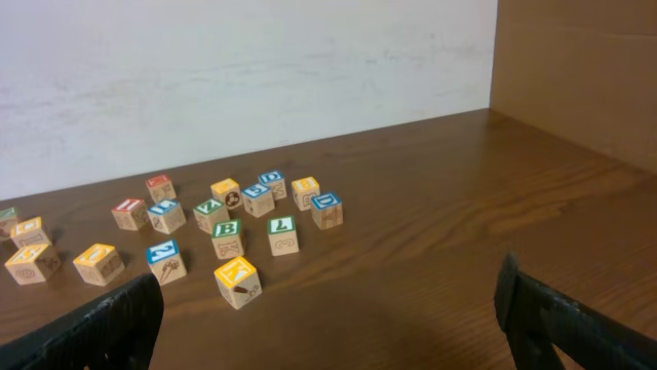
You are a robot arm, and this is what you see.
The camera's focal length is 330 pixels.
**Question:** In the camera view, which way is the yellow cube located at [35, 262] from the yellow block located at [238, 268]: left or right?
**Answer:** Left.

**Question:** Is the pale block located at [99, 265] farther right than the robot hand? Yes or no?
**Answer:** No.

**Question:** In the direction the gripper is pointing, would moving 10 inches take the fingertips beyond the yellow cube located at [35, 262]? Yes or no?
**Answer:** Yes.

